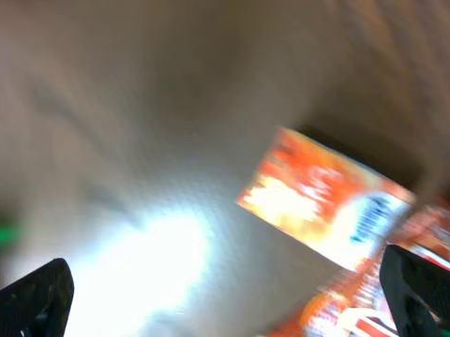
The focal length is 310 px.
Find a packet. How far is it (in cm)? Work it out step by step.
Position in the image: (316, 193)
Edges: (301, 241), (350, 159)
Span in the image = √((350 − 301)² + (241 − 159)²) = 96 px
Real span ≈ 5.1 cm
Distance = focal length × real span / span in the image = 310 × 5.1 / 96 = 16.5 cm
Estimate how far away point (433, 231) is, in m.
0.170
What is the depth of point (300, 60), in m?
0.183
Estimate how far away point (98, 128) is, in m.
0.236
